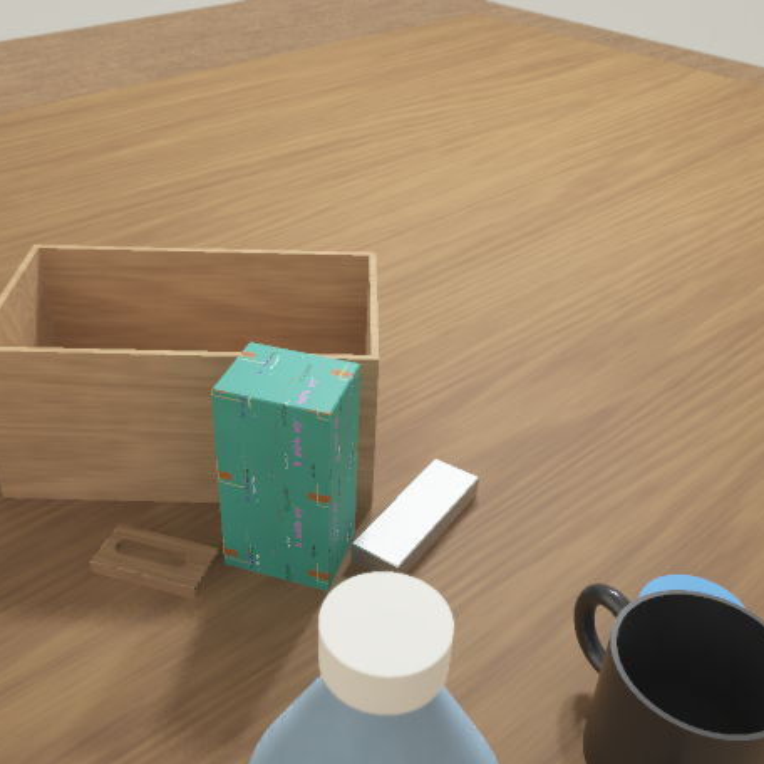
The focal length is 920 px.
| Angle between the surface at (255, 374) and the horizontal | 0 degrees |
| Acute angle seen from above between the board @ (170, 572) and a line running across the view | 16 degrees |
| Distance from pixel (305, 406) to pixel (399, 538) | 11.9 cm |
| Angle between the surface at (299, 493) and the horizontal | 90 degrees |
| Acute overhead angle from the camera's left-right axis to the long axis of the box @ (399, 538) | 57 degrees |
